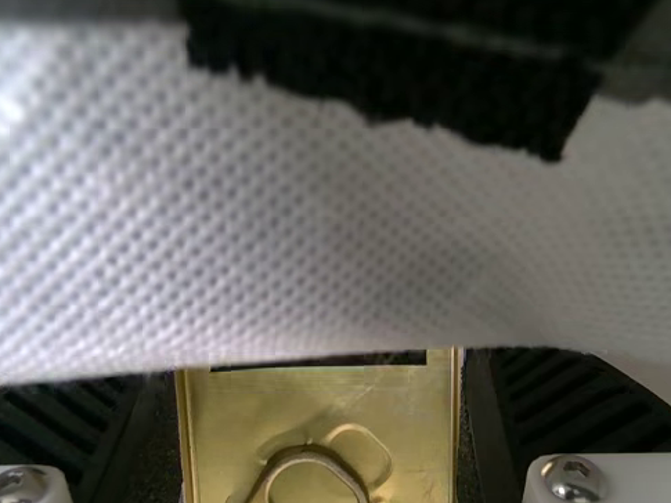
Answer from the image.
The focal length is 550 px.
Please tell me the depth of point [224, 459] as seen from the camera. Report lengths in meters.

That's 0.101 m.

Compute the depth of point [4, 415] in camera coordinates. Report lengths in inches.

Roughly 3.2 in.

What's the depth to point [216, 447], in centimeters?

The depth is 10.1 cm.

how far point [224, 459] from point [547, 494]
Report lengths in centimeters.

About 6.2 cm apart.

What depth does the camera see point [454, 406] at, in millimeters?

That's 101 mm.

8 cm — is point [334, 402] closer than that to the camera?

No

